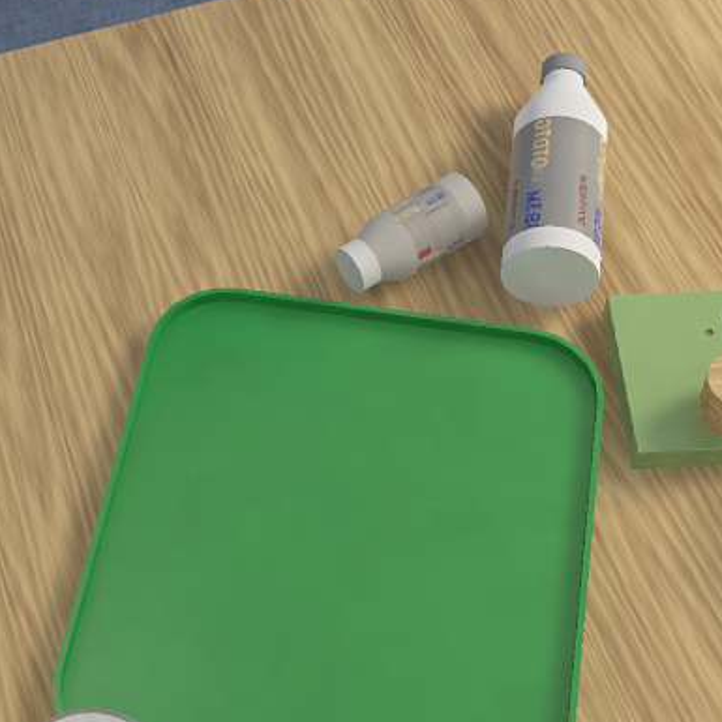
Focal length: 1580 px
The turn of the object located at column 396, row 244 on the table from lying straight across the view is 36°.
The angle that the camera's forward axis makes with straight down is 34°.
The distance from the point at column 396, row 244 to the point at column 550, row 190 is 10 centimeters.
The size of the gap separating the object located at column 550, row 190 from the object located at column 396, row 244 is 1 centimeter.
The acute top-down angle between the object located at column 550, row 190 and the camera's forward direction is 5°.
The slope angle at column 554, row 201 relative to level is 5°.
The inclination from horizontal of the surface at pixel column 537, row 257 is 90°.
